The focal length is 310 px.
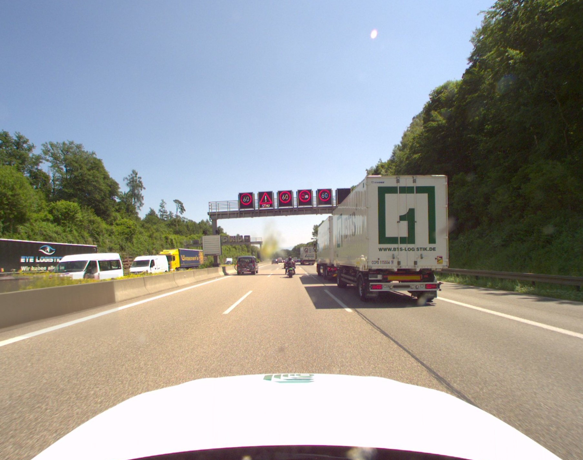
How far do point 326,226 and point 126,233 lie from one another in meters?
49.5

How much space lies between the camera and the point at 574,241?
53.7 ft

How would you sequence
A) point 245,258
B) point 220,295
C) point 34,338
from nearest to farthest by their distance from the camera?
point 34,338 < point 220,295 < point 245,258

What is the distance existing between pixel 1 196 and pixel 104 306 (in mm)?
33441

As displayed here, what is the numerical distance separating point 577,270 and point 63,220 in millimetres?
52858

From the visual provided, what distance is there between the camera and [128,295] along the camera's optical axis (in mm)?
11907

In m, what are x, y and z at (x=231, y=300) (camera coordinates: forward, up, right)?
(11.36, -2.59, -2.23)

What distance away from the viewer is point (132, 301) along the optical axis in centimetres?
1150

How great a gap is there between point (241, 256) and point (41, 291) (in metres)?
21.5

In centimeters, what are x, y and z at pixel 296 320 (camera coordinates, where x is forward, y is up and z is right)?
(752, -220, 10)

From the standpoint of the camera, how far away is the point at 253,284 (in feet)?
62.1

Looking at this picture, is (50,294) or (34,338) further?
(50,294)

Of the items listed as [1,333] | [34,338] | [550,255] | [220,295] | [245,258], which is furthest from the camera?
[245,258]

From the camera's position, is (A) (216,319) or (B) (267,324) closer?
(B) (267,324)

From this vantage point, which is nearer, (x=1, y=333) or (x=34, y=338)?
(x=34, y=338)

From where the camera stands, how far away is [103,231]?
51.0 m

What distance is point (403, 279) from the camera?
30.8 ft

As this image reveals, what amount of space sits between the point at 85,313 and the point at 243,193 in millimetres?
22534

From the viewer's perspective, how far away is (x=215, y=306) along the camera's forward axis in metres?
10.0

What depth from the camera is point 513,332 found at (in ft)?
20.1

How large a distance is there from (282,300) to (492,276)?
11.0m

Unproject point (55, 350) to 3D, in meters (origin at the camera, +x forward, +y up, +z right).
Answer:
(5.19, -2.06, -4.11)

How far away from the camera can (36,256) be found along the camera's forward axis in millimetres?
25636
